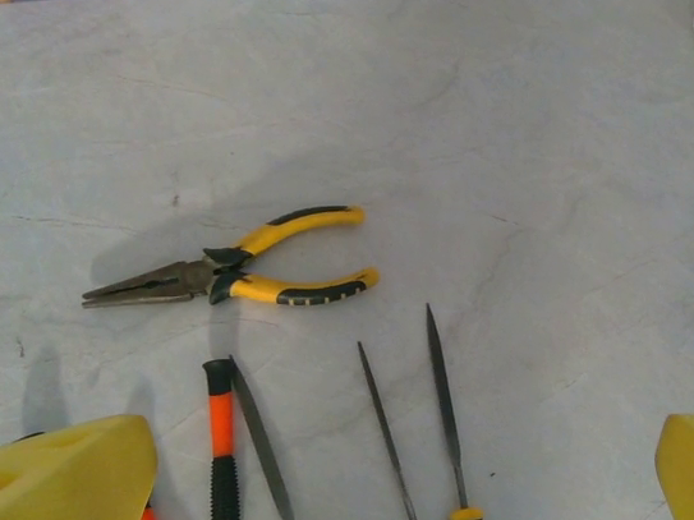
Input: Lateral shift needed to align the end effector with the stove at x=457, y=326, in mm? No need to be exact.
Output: The camera can't see the stove from here.
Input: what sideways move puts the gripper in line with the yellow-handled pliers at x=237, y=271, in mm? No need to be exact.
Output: Looks like 95 mm left.
